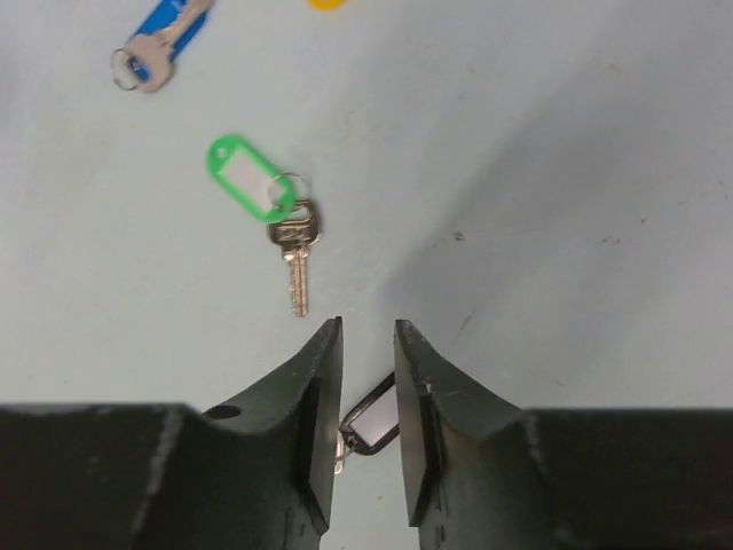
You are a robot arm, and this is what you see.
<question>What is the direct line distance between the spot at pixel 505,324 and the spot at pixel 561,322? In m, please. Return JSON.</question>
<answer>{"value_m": 0.023}</answer>
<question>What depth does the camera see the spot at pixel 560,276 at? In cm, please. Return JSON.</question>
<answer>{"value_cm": 18.4}</answer>
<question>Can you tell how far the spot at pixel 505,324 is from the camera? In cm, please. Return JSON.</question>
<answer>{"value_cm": 19.0}</answer>
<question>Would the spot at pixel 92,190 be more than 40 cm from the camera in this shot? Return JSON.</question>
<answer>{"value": false}</answer>
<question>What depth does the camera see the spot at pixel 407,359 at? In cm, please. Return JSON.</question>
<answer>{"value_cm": 10.7}</answer>
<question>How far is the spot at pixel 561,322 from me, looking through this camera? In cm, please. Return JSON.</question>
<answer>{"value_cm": 18.6}</answer>
